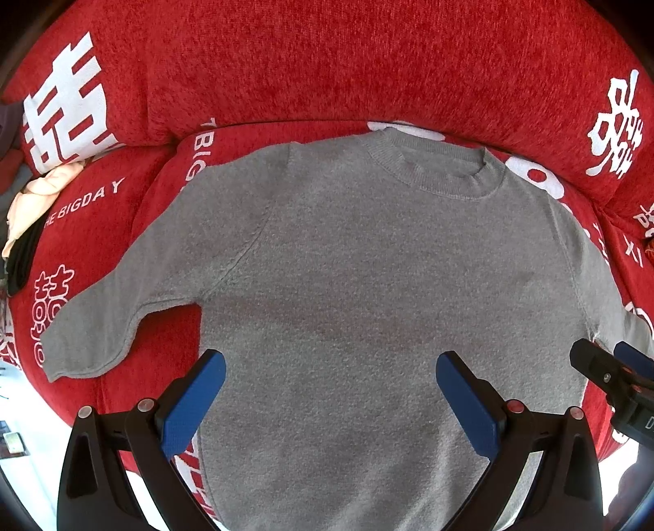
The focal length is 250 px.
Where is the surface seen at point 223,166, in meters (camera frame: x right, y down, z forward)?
(-0.111, -0.121, 0.238)

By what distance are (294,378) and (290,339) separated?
3.0 cm

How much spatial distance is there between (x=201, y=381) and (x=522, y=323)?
0.817ft

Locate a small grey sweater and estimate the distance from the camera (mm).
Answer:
[368, 266], 199 mm

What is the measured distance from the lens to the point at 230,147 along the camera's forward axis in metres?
0.267

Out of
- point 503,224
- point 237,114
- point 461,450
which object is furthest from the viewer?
point 237,114

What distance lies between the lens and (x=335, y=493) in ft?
0.490

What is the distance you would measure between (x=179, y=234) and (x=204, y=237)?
0.106 ft

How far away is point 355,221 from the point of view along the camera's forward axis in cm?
21.3

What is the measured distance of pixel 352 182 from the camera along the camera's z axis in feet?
0.742

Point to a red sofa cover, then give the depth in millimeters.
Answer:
(327,61), 174 millimeters

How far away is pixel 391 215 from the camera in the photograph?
0.704 feet

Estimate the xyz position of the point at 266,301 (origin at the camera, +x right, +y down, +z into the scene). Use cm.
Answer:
(-4.6, 1.8, 18.9)

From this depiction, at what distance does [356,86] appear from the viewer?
20.1 centimetres

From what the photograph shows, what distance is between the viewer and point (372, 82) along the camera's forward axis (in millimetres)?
193

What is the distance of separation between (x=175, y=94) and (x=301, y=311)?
0.961ft

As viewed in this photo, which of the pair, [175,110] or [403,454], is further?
[175,110]

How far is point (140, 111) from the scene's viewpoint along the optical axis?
0.215 metres
